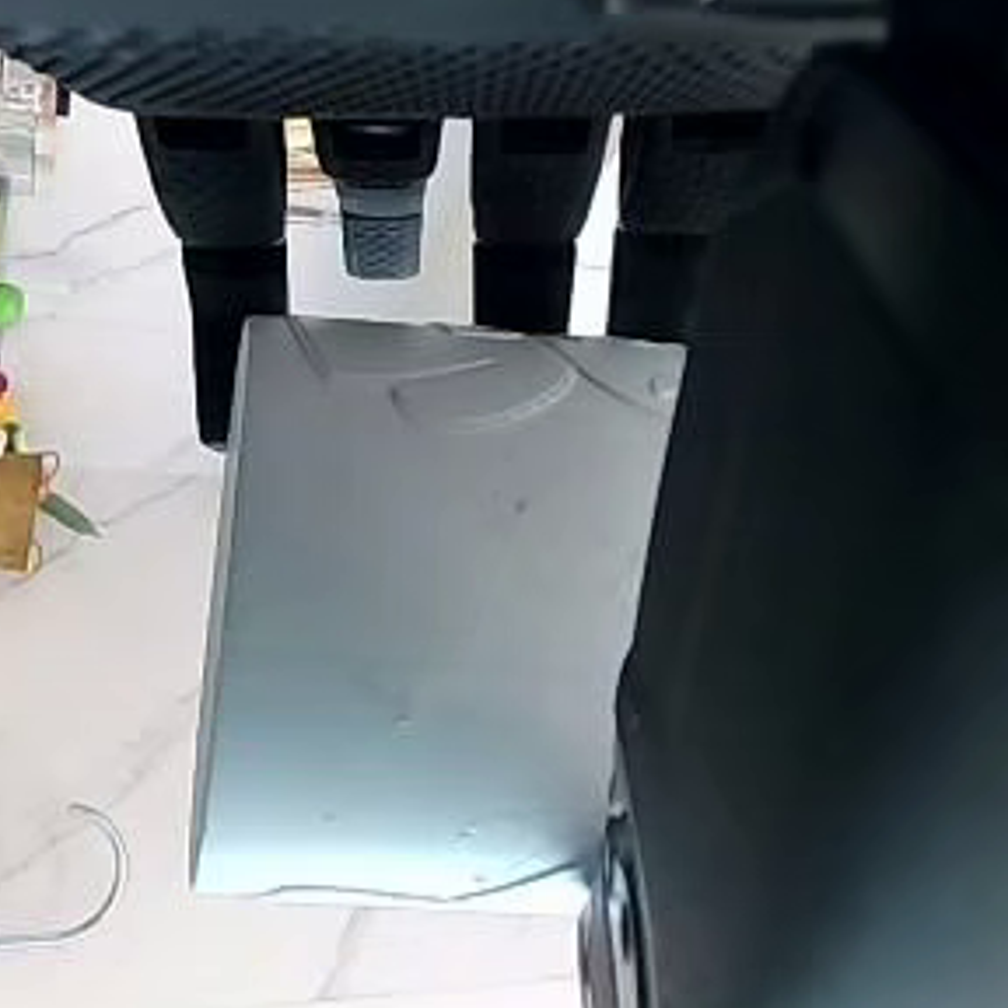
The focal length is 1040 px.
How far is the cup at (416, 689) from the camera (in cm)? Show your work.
Physical span ≈ 6.0 cm
Edges: (388, 895), (467, 333)
Span in the image = √((467 - 388)² + (895 - 333)²) = 568 px
Distance from the camera = focal length · physical span / span in the image = 1040 · 6.0 / 568 = 11.0 cm
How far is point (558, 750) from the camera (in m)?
0.102
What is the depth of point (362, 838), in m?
0.103
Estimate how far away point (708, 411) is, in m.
0.058
